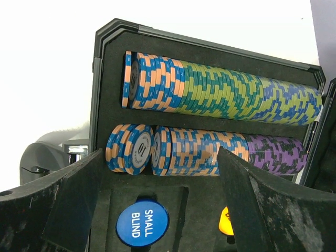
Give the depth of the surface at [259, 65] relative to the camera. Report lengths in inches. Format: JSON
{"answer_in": 6.8}
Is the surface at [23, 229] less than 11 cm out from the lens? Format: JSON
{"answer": true}
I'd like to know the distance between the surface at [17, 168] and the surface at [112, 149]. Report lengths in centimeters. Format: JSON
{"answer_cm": 10.9}
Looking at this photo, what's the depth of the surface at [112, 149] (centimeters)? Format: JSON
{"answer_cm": 14.3}
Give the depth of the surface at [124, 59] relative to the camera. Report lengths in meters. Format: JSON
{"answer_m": 0.137}
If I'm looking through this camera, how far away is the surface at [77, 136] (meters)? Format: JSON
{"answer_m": 0.193}
